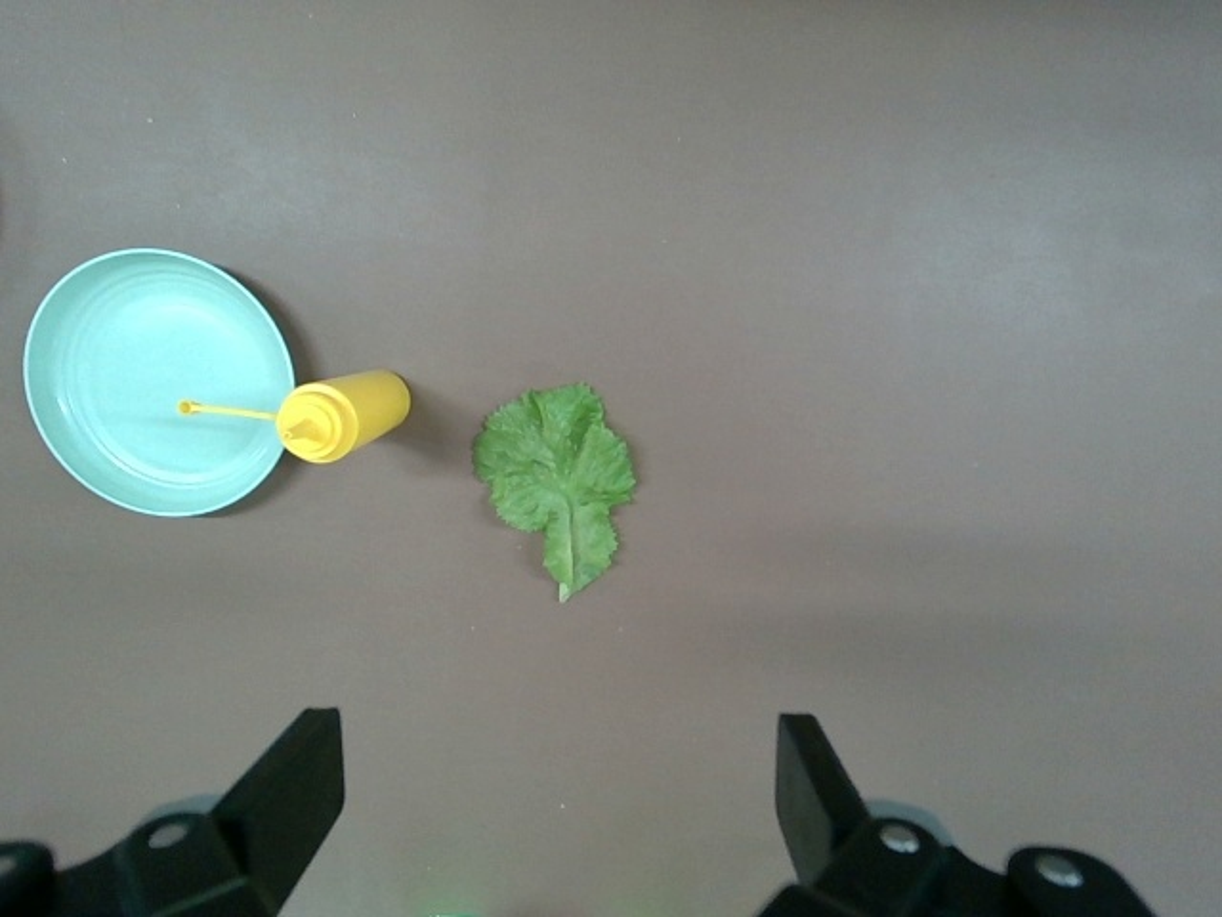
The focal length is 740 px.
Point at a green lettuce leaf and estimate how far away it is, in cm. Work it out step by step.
Pixel: (554, 467)
Edge pixels: (517, 400), (610, 564)
Apparent size = √((610 - 517)² + (564 - 400)²) = 189 px
Physical size ≈ 14.9 cm
Distance from the camera = focal length · physical size / apparent size = 740 · 14.9 / 189 = 58.3 cm
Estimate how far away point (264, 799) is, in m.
0.117
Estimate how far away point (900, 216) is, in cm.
55.4
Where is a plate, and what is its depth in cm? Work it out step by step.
Pixel: (146, 329)
Edge pixels: (134, 509), (178, 253)
Apparent size = √((178 - 134)² + (509 - 253)²) = 260 px
Physical size ≈ 19.7 cm
Distance from the camera = focal length · physical size / apparent size = 740 · 19.7 / 260 = 56.1 cm
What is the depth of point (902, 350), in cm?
57.2
